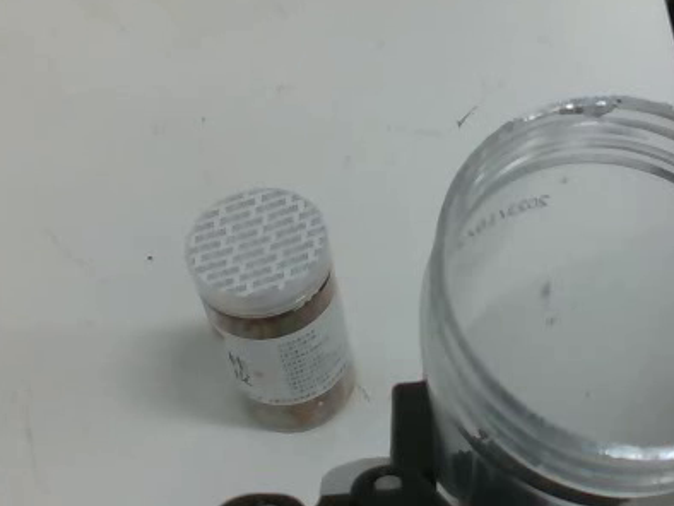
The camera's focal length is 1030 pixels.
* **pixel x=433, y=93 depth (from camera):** 0.683 metres.
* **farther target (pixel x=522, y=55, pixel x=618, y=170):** Pixel x=522, y=55.
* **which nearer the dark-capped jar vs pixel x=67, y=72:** Not in frame.
